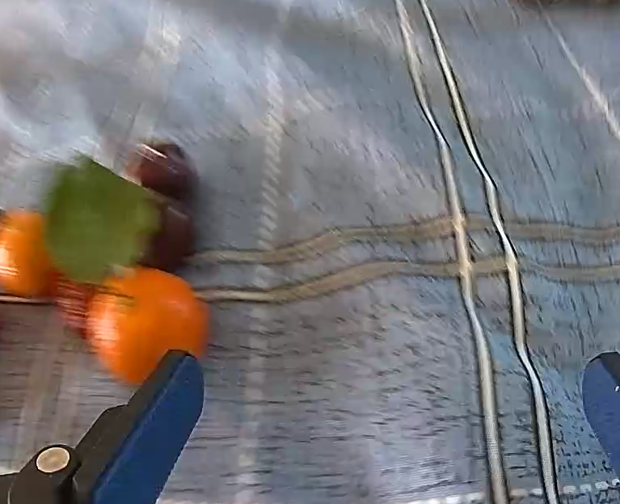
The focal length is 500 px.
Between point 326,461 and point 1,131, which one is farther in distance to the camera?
point 1,131

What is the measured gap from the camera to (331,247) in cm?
16.9

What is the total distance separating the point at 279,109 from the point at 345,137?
38mm

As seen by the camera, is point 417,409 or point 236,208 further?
point 236,208

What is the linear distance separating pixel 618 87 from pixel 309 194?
0.499ft

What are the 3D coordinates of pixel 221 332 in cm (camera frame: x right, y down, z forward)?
(-3.0, 2.7, 16.4)

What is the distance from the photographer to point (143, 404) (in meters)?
0.09

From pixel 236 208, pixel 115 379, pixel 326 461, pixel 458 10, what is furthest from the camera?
pixel 458 10

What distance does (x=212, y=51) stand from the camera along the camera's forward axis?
25.2cm

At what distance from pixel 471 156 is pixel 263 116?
0.09 meters

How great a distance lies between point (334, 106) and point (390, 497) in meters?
0.15

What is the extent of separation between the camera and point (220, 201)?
0.643 ft

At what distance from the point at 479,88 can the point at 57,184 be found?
17.8 cm

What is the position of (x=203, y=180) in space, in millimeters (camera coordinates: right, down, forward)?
(-45, -29, 205)

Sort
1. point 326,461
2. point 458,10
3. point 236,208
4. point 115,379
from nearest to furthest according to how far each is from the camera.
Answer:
point 326,461
point 115,379
point 236,208
point 458,10

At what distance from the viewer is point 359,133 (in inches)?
7.67

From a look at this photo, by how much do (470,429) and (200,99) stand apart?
0.19 m

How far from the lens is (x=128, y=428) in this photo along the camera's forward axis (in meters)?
0.08

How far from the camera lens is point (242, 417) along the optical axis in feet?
0.47

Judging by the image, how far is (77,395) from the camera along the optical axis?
15.7 cm

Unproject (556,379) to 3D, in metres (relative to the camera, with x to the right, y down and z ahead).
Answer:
(0.068, 0.037, 0.124)

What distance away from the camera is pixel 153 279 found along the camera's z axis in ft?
0.49
